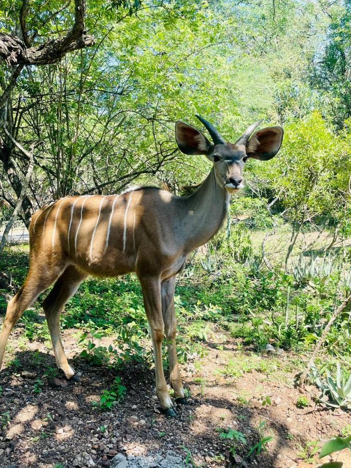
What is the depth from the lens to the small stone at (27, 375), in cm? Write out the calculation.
Edge pixels: (20, 373), (36, 376)
True size across the view ≈ 12.5 cm
Apparent size = sqrt((36 - 20)^2 + (376 - 373)^2) = 16 px
Focal length ≈ 400 px
Distance from the camera = focal length * true size / apparent size = 400 * 12.5 / 16 = 312.5 cm
